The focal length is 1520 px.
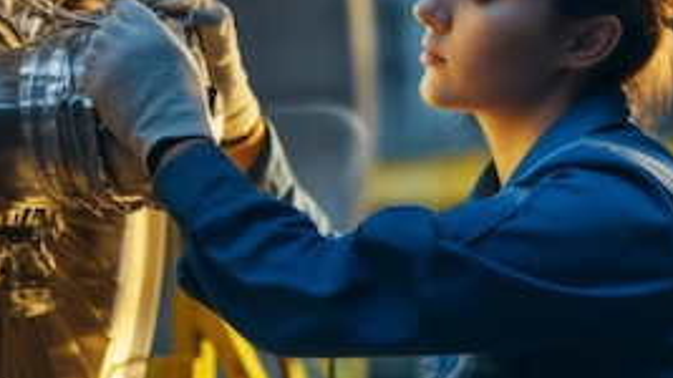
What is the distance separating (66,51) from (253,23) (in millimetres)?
2792

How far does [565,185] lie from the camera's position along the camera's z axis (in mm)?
1288

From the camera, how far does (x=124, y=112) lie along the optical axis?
53.9 inches

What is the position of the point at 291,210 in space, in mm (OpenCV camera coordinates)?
(-38, 18, 1285)

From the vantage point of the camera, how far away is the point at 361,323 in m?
1.25

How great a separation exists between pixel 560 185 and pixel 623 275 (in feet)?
0.30

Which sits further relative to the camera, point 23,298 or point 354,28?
point 354,28

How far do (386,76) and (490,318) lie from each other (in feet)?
28.8

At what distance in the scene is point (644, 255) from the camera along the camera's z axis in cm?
128

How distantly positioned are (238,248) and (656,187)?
36cm

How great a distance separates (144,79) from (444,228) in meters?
0.31

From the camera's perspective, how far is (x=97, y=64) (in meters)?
1.40

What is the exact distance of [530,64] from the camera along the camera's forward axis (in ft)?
4.88

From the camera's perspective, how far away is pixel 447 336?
1.25m

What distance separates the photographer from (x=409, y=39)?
10.1 m

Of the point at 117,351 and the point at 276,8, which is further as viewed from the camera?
the point at 276,8

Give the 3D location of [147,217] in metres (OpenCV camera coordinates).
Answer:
(-0.24, 0.04, 1.91)

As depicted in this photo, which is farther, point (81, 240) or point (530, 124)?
point (81, 240)

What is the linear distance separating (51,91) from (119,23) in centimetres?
12

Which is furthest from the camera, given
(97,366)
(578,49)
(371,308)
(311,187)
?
(311,187)

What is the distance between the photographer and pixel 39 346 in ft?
5.66

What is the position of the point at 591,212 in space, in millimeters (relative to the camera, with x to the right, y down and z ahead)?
(208, 19, 1262)

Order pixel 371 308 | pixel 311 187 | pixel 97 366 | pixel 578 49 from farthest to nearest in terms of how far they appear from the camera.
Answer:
1. pixel 311 187
2. pixel 97 366
3. pixel 578 49
4. pixel 371 308
